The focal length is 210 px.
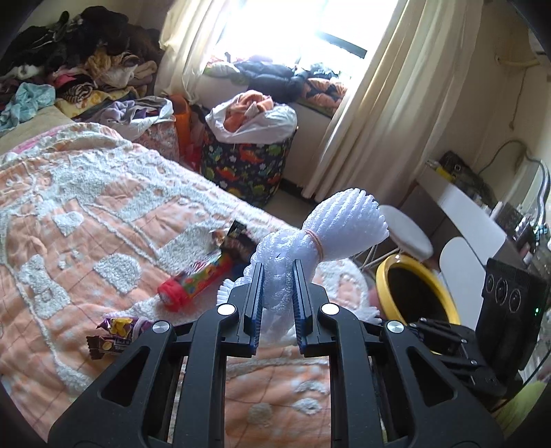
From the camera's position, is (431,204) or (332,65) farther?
(332,65)

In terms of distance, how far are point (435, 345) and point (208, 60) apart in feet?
5.966

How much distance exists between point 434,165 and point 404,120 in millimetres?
367

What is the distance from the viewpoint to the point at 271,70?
48.26 inches

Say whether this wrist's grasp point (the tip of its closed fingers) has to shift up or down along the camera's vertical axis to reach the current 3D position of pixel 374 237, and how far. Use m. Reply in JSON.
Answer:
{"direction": "up", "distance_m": 0.021}

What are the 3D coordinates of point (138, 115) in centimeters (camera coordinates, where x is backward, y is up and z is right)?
(-89.6, 57.4, -75.4)

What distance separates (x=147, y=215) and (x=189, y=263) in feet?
0.326

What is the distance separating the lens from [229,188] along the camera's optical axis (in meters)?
1.218

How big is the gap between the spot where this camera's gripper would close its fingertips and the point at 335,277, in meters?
0.236

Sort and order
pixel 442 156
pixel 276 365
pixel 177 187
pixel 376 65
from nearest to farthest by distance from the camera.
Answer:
pixel 276 365 < pixel 177 187 < pixel 376 65 < pixel 442 156

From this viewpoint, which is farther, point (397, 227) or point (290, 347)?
point (397, 227)

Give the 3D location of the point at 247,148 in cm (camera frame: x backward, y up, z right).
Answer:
(-104.1, 36.5, -13.9)

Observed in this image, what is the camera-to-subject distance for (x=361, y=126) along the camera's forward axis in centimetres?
111.5

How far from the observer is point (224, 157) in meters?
1.106

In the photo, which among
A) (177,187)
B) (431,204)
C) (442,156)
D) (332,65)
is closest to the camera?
(177,187)

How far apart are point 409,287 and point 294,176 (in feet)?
3.836

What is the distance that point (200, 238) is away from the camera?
27.8 cm

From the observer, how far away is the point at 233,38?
1.423 meters

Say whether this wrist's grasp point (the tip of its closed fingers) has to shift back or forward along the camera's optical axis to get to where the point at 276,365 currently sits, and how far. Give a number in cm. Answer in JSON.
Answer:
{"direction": "forward", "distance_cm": 5.2}

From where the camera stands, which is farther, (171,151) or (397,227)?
(171,151)

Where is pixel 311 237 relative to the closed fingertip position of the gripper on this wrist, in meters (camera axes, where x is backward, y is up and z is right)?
(-0.008, 0.023, 0.024)

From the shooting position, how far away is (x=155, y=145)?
1.045 metres

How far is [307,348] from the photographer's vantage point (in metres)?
0.065

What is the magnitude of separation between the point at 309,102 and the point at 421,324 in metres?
1.423

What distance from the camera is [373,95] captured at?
1002 mm

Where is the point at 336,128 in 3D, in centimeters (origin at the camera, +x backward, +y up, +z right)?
(-114.1, 53.8, 36.8)

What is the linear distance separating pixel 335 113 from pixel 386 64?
1.586ft
